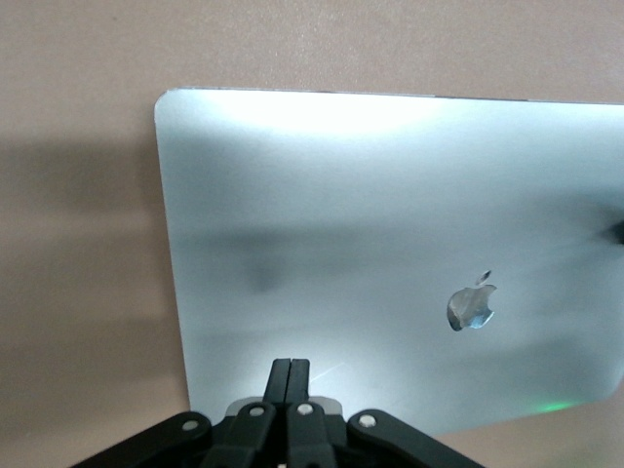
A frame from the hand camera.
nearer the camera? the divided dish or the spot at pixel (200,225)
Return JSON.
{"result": null}
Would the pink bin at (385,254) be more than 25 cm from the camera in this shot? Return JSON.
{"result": null}
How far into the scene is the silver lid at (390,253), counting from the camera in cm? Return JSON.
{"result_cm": 20.1}
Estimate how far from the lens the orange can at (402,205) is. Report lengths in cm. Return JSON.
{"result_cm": null}
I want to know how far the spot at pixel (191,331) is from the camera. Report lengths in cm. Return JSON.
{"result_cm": 18.7}
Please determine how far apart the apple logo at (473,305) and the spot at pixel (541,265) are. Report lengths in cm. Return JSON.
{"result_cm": 5.0}
